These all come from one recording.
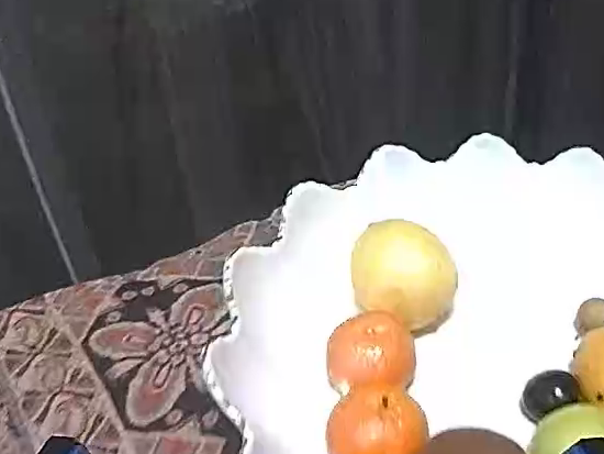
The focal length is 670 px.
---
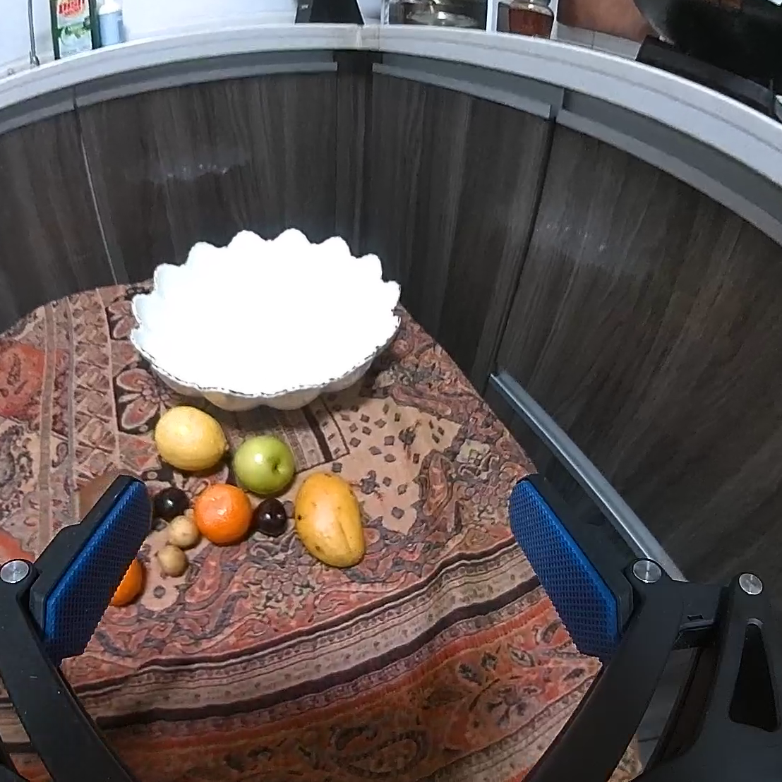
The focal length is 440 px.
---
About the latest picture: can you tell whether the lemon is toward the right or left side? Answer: Left.
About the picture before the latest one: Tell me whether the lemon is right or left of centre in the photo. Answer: Right.
